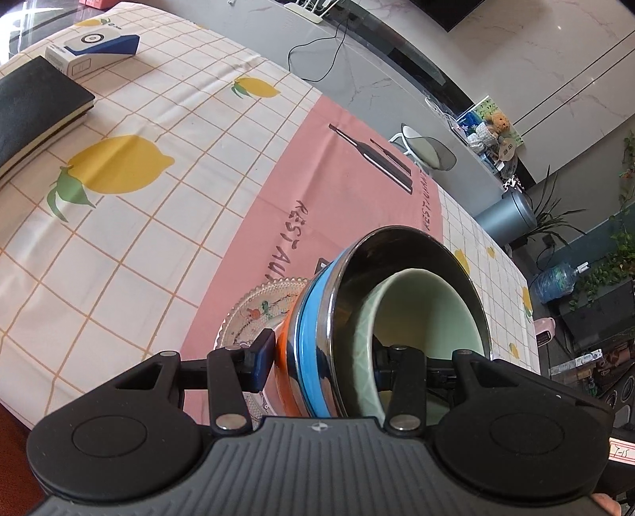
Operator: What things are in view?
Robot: Stacked bowls, tablecloth, black notebook, small box, mirror, plants, water bottle
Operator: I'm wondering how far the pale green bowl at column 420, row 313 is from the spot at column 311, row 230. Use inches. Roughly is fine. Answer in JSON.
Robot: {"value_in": 6}
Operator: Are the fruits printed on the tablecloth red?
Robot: No, the fruits printed on the tablecloth are yellow.
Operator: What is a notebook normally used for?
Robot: Writing notes
